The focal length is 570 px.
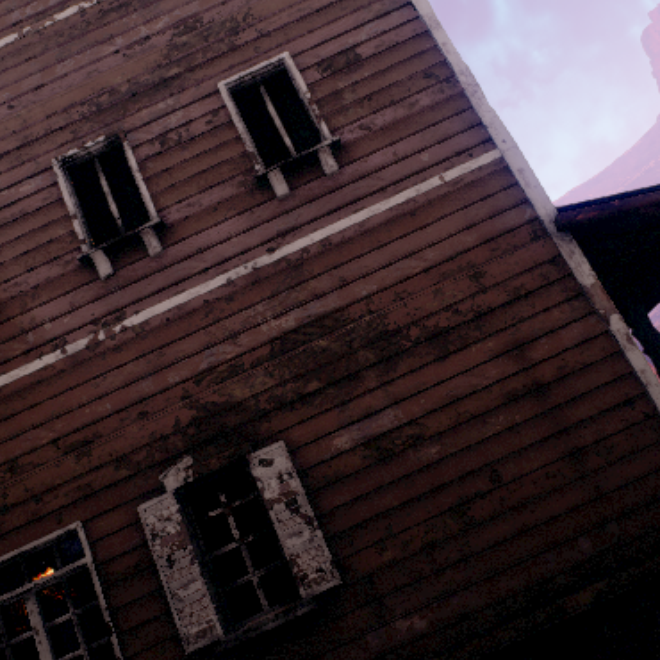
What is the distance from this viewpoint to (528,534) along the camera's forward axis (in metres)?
4.73

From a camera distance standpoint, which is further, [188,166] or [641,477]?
[188,166]

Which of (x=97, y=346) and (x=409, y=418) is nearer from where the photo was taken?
(x=409, y=418)

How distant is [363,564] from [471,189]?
3773 millimetres

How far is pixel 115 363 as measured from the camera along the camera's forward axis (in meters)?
5.76

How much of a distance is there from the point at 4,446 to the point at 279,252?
10.9 feet

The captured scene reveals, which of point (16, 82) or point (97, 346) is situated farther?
point (16, 82)

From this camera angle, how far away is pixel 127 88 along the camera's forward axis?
6819 millimetres

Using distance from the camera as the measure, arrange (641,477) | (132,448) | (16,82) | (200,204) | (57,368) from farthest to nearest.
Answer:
(16,82)
(200,204)
(57,368)
(132,448)
(641,477)

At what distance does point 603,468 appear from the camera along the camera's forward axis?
4825 millimetres

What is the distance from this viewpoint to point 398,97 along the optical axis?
6293mm

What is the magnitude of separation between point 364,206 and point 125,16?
12.5 feet

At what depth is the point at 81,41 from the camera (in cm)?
712

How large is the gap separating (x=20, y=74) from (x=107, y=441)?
4.55 metres

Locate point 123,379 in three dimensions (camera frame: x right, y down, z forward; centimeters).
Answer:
(-203, 51, 569)

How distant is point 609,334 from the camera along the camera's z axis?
5.20m

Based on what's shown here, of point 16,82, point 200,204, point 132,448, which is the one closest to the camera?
point 132,448

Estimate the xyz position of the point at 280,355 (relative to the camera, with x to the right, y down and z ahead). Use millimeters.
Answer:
(-469, 272, 5561)

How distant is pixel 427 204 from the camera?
586 cm

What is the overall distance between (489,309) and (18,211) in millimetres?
5120

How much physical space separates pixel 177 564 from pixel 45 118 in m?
5.17

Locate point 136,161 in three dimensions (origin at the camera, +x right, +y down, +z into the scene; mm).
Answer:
(-2084, -1788, 6481)

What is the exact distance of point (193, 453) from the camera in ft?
17.4
